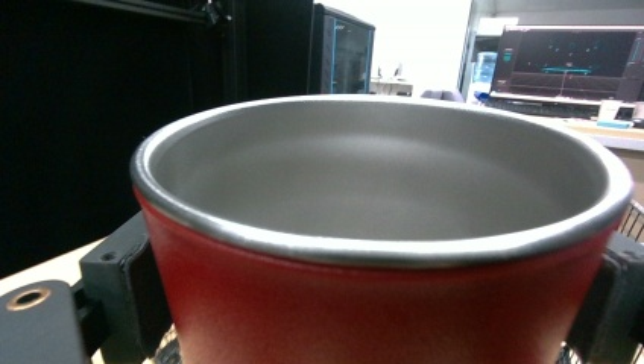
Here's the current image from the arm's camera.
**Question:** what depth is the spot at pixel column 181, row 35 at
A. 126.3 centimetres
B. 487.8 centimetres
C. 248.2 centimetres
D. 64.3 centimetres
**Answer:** A

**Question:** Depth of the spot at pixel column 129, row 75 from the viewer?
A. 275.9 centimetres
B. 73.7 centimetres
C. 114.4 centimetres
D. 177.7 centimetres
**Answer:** C

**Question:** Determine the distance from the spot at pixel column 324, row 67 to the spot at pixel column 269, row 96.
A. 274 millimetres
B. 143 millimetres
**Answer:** A

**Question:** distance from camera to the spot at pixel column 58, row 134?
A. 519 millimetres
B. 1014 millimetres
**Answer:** B

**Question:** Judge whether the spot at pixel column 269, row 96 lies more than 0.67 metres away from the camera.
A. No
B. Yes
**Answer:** B

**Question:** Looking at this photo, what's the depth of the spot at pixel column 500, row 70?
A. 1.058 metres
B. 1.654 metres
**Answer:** B

